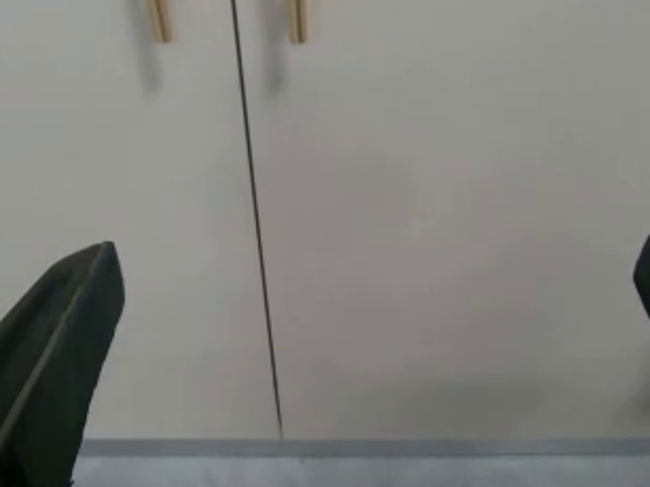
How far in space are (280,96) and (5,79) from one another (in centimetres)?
17.3

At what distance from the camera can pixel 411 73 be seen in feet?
1.444

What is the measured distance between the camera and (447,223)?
0.519 m

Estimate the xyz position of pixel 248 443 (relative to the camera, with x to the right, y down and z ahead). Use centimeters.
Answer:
(-8.7, 22.9, 77.9)

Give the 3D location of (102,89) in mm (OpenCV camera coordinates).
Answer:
(-141, -97, 449)

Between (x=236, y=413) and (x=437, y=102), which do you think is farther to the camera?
(x=236, y=413)

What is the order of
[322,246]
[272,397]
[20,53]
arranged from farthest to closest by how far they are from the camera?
[272,397], [322,246], [20,53]

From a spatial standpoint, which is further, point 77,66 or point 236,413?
point 236,413

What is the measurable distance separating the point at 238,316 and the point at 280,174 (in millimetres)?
150

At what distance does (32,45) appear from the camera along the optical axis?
0.430 m

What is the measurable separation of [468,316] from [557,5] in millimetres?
264

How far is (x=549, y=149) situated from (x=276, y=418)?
1.212 feet

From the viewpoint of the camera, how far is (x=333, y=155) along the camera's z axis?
0.478 meters

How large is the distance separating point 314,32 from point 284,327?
26.0 cm

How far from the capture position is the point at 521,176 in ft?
1.611

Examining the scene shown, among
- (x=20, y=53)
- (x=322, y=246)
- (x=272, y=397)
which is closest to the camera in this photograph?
(x=20, y=53)

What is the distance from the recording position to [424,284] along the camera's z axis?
1.835 ft

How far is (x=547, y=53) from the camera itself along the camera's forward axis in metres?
0.433

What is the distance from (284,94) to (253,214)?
0.100 m

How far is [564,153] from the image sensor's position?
480 mm

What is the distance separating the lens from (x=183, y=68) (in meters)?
0.438

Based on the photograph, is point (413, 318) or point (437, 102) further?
point (413, 318)

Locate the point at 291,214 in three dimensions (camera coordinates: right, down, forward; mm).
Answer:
(-25, -20, 511)
